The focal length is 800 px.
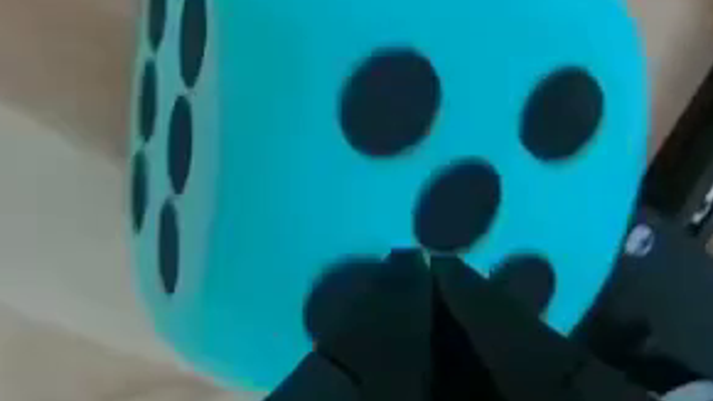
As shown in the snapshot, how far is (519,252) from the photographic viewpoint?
0.138 metres

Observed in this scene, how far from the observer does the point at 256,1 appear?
4.50 inches

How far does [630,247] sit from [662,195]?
0.031 meters

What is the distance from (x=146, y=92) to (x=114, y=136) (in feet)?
0.089

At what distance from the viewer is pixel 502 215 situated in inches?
5.28

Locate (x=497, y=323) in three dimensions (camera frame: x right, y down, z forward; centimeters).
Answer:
(1.5, 1.3, 8.3)

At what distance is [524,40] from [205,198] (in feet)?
0.181

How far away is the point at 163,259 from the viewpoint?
144 mm

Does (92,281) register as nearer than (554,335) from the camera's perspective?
No

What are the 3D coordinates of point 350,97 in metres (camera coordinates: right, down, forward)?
(-0.001, -0.015, 0.116)

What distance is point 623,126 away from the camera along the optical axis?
140mm

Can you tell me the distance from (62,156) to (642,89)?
0.407 feet

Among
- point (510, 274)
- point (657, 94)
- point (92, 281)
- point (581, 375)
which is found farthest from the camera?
point (657, 94)

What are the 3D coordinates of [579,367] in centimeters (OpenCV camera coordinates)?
(2.0, 1.5, 7.4)

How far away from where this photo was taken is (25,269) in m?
0.186

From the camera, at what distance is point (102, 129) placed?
0.182 meters

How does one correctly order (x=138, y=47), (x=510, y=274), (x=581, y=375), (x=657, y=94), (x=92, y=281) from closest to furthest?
(x=581, y=375) → (x=510, y=274) → (x=138, y=47) → (x=92, y=281) → (x=657, y=94)

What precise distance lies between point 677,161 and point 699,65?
3.2 centimetres

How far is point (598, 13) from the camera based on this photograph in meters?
0.132

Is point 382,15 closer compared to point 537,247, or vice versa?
point 382,15

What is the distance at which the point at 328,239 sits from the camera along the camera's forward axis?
0.123 m

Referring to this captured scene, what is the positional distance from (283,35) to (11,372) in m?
0.126

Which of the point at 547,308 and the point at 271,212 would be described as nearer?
the point at 271,212
